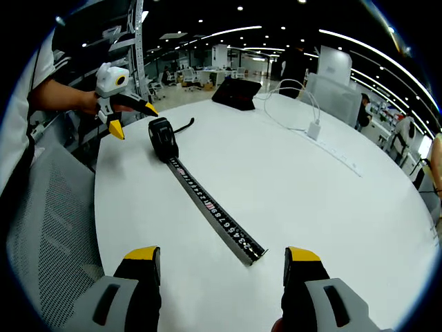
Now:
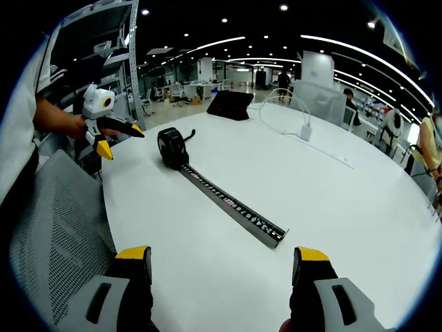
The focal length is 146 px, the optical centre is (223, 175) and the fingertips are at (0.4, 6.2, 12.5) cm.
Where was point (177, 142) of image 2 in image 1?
[165, 134]
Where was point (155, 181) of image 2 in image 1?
[142, 174]
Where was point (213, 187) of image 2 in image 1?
[196, 186]
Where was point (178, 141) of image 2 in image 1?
[166, 133]
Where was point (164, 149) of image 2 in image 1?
[153, 140]
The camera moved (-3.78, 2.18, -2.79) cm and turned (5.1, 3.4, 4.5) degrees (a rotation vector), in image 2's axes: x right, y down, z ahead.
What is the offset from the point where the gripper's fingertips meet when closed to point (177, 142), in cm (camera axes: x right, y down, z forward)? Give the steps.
Same point in image 1: (165, 134)
Lens distortion: too large to triangulate
Depth ≈ 29.7 cm
Right of the camera ≈ -9.7 cm
Down from the camera ≈ -7.2 cm
Offset = (right, down, depth) - fingertips = (-9.7, -7.2, 29.7) - (0.4, 6.2, 12.5) = (-10.1, -13.4, 17.2) cm
Would closing now pinch that exact spot? no
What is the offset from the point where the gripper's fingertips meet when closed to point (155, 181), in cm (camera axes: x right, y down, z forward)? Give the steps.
Same point in image 1: (142, 174)
Lens distortion: too large to triangulate
Depth ≈ 28.9 cm
Right of the camera ≈ -14.5 cm
Down from the camera ≈ 1.2 cm
Offset = (right, down, depth) - fingertips = (-14.5, 1.2, 28.9) - (0.4, 6.2, 12.5) = (-14.9, -5.0, 16.4) cm
Would closing now pinch that exact spot? no
